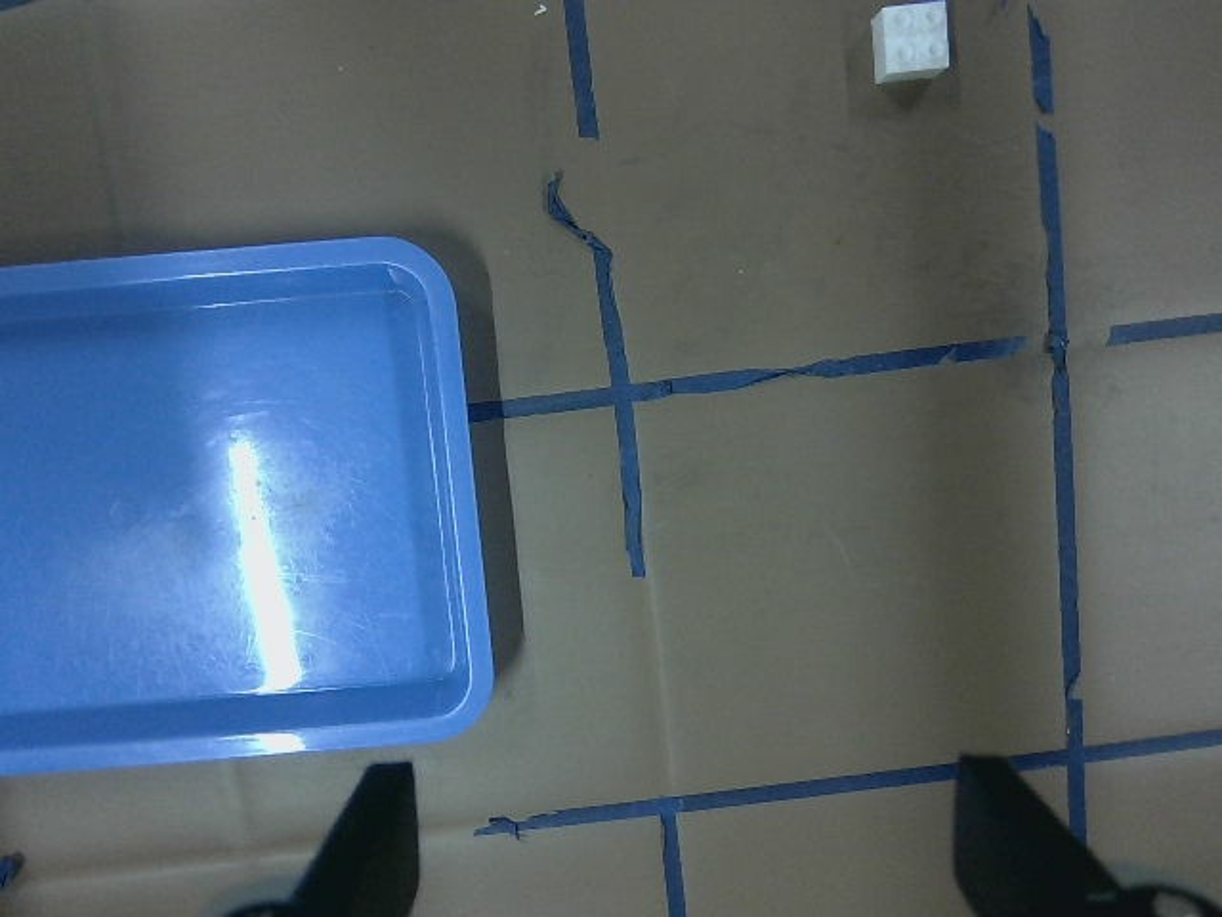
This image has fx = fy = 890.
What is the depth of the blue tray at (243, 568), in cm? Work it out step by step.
Actual size ≈ 26.3 cm
Edge pixels: (209, 252), (249, 753)
Size in the image = √((249 − 209)² + (753 − 252)²) = 503 px
Distance = focal length × actual size / size in the image = 890 × 26.3 / 503 = 46.5 cm
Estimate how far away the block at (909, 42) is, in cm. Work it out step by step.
Actual size ≈ 3.6 cm
Edge pixels: (872, 45), (947, 40)
Size in the image = √((947 − 872)² + (45 − 40)²) = 75 px
Distance = focal length × actual size / size in the image = 890 × 3.6 / 75 = 42.7 cm
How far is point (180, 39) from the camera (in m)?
0.45
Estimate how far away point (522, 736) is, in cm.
50.7
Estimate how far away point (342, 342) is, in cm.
47.4
